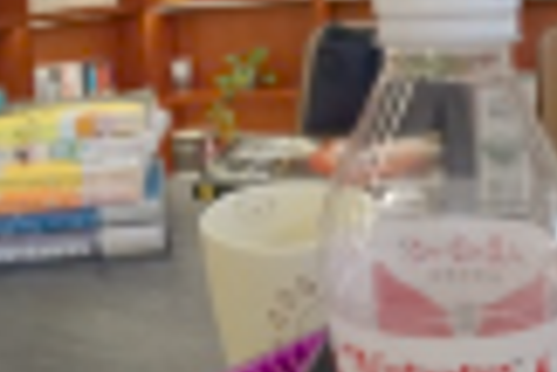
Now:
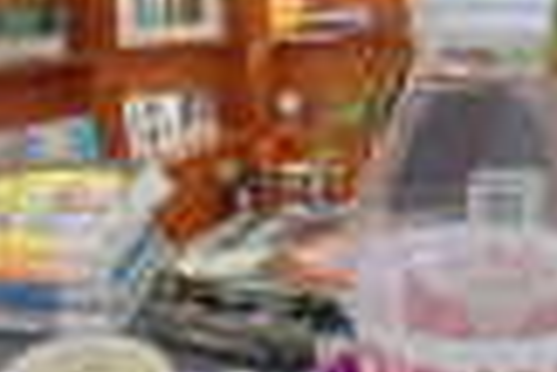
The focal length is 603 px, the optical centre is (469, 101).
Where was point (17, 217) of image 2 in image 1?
[38, 147]
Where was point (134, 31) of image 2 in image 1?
out of view
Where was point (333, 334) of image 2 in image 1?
hidden
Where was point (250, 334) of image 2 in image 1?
hidden
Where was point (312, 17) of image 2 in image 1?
out of view
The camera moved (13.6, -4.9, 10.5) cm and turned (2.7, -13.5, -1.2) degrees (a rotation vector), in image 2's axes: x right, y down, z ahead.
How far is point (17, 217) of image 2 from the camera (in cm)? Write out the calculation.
Match in image 1: (38, 147)
Lens distortion: too large to triangulate
Depth by eye ≈ 44.0 cm
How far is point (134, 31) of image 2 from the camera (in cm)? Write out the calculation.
Match in image 1: out of view, so can't triangulate
Depth by eye ≈ 191.2 cm
